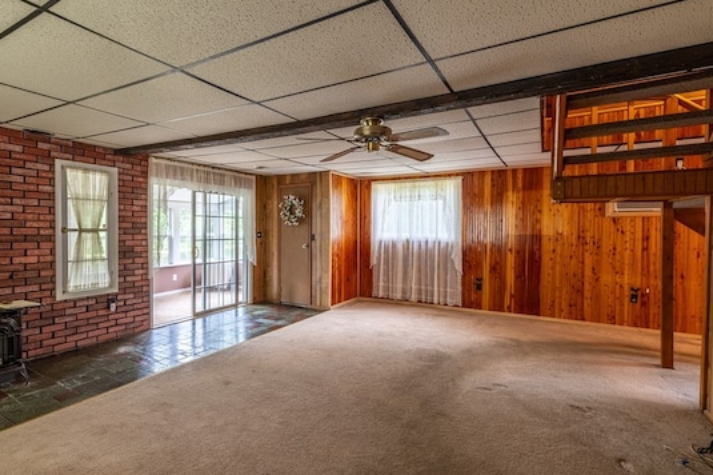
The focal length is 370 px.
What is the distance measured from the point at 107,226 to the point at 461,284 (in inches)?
209

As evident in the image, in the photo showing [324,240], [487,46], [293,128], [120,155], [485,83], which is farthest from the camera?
[324,240]

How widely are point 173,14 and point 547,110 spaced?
3.14 m

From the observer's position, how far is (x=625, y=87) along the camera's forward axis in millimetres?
2598

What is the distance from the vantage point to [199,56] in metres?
2.04

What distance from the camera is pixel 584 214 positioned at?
5.47 metres

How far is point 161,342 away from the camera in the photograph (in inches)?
170

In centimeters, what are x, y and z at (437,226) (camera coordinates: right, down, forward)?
(141, -20, 650)

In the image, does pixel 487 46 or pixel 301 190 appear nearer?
pixel 487 46

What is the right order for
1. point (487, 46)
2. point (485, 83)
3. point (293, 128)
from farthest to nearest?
point (293, 128)
point (485, 83)
point (487, 46)

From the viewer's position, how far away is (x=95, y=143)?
411 centimetres

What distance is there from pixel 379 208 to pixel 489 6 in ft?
17.7

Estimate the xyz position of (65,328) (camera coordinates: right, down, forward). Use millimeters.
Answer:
(-3255, 1022, 3956)

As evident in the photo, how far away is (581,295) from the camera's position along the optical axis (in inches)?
217

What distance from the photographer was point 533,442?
2.43 metres

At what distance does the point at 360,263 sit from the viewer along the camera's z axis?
7278 mm

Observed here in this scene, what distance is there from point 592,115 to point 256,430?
4155 millimetres

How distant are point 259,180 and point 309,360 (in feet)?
13.2

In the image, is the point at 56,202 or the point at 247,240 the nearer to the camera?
the point at 56,202

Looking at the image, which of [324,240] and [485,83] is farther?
[324,240]

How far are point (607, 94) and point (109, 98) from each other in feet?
11.8

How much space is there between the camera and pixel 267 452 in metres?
2.24

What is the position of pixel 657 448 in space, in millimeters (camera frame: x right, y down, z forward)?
(1920, 1352, 2419)
